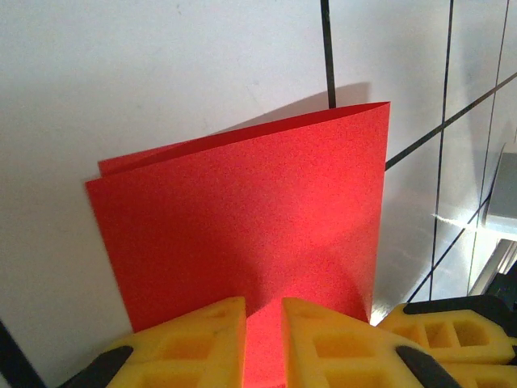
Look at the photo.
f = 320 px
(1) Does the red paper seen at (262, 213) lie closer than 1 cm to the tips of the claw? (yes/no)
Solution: No.
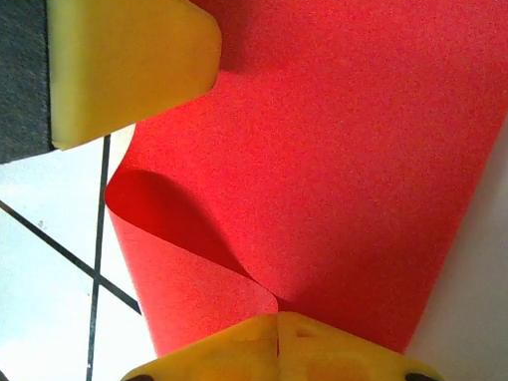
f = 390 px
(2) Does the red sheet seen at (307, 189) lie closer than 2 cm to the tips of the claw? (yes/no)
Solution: No.
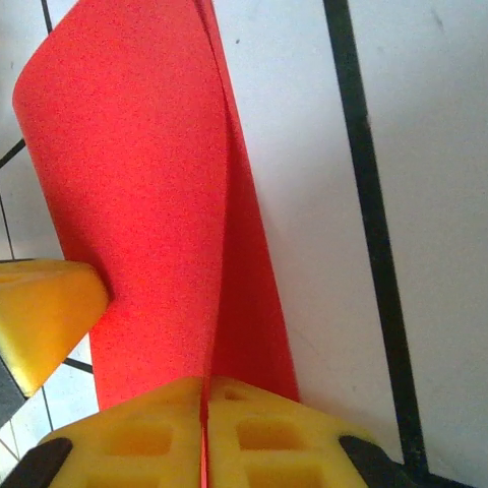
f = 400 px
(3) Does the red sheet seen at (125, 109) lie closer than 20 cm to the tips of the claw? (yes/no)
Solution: Yes.
